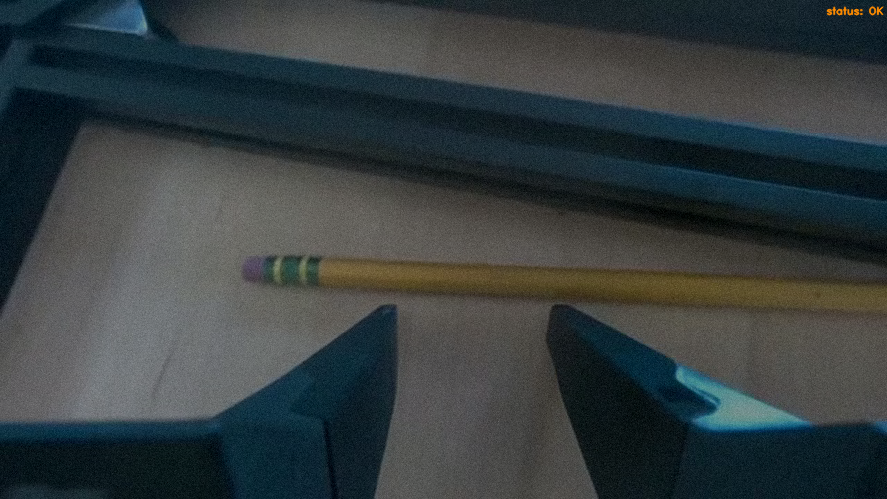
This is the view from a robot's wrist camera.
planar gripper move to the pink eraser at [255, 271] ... 58 millimetres to the left; 10 millimetres up.
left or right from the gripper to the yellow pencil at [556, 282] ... Right.
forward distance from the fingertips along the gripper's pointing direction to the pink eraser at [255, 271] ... 10 millimetres.
